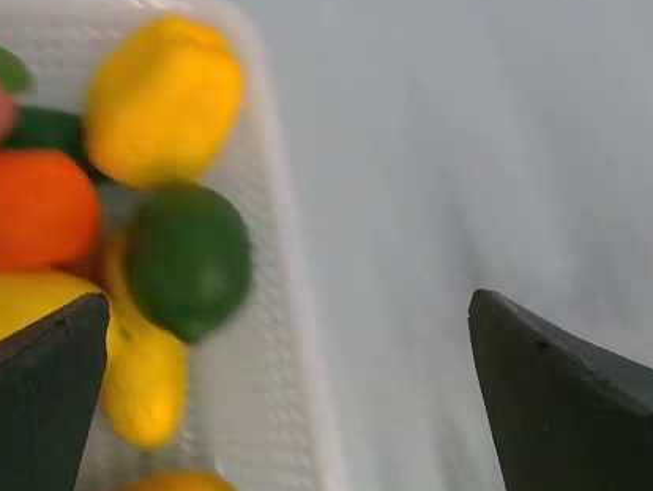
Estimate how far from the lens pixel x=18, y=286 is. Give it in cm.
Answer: Approx. 27.9 centimetres.
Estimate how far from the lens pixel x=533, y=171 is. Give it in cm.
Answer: Approx. 50.1 centimetres.
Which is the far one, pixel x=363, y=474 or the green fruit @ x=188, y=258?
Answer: Pixel x=363, y=474.
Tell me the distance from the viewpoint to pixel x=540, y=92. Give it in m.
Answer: Approx. 0.522 metres.
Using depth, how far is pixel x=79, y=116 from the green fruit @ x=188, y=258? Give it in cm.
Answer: Approx. 12.5 centimetres.
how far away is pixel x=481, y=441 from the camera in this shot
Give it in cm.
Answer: Approx. 43.0 centimetres.
